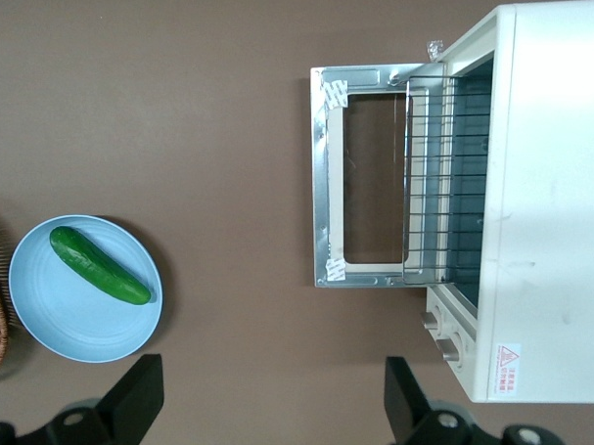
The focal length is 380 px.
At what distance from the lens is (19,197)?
0.55 m

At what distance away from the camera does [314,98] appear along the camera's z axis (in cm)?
46.1

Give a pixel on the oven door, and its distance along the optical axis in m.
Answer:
(322, 189), 0.489 m

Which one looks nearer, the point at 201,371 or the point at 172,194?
the point at 172,194

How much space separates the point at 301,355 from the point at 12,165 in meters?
0.50

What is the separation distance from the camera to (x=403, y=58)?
1.631 ft

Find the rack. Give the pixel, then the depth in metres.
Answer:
[428, 178], 0.472 metres

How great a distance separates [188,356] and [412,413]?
0.54 m

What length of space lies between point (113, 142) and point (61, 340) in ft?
1.01

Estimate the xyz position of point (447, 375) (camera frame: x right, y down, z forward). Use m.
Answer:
(0.231, 0.235, 0.568)

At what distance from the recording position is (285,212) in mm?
539

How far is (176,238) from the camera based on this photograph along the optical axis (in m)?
0.55

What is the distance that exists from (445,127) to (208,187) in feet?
1.06

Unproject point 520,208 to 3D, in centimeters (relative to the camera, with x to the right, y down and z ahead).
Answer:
(19.1, -1.2, 31.7)

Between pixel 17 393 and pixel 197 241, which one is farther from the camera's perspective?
pixel 17 393

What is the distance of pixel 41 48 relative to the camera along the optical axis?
1.686ft

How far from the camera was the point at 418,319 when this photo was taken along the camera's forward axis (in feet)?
1.82

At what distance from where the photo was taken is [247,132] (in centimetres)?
52.1

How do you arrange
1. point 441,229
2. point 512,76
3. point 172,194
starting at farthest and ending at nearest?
point 172,194 → point 441,229 → point 512,76
